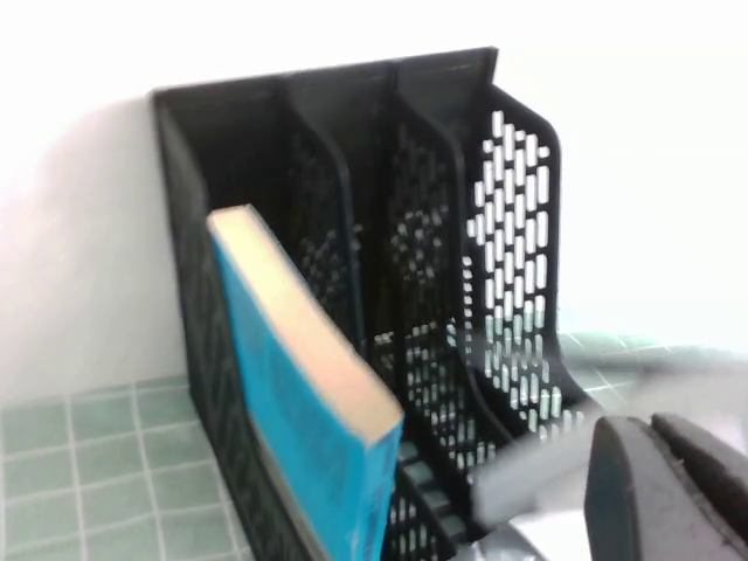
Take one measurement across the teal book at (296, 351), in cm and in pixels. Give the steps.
Physical span ≈ 19.0 cm
Endpoints: (229, 208), (383, 535)
Span in pixels = sqrt((383 - 229)^2 + (535 - 208)^2) = 361 px
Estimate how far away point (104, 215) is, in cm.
49.8
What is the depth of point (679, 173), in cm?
70.3
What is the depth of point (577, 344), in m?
0.73
